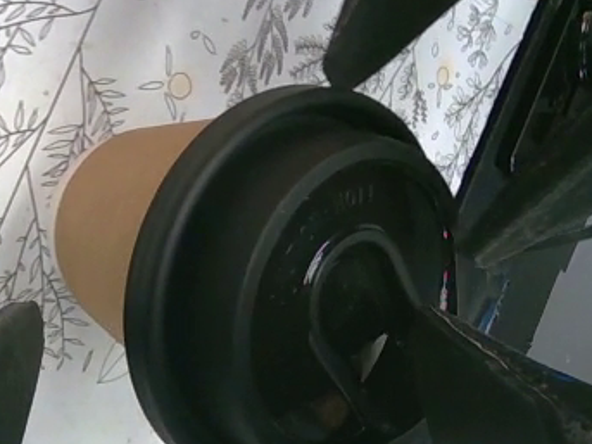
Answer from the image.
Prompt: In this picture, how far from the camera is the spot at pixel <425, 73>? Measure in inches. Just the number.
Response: 12.7

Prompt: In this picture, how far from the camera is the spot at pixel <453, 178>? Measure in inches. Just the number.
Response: 13.8

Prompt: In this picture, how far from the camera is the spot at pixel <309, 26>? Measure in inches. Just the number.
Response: 10.6

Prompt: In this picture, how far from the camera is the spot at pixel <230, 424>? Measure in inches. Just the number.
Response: 4.9

